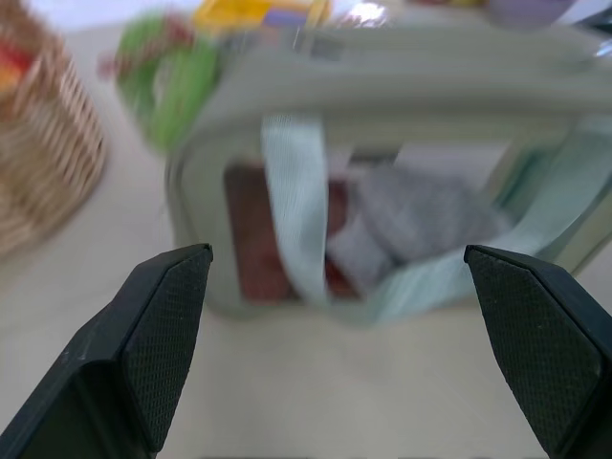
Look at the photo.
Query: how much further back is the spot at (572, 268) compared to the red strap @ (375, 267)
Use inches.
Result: I can't find the red strap in this picture.
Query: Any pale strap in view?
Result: Yes
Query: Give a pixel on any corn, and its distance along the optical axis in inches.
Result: I don't see any corn in this image.
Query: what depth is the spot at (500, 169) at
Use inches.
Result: 8.8 inches
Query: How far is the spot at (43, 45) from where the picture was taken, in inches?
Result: 10.5 inches
